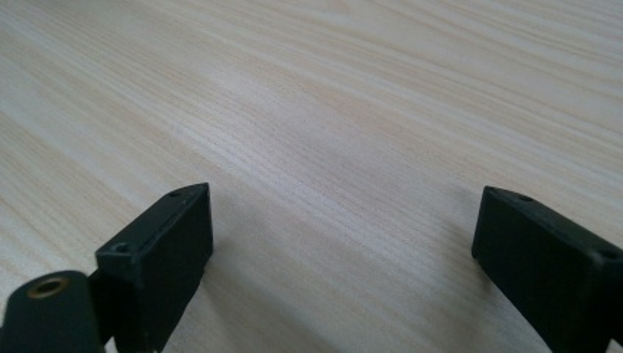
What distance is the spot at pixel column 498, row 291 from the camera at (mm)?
97 millimeters.

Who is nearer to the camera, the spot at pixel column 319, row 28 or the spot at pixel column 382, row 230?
Looks like the spot at pixel column 382, row 230.

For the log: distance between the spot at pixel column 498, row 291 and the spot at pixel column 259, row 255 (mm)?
approx 75 millimeters

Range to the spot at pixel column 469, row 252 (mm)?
That's 102 millimeters.

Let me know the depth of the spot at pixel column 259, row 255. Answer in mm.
The camera is 102 millimeters from the spot at pixel column 259, row 255.

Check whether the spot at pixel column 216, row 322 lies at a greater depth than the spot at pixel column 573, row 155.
No.

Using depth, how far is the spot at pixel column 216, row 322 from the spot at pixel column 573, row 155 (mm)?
Around 138 millimeters, point to point.

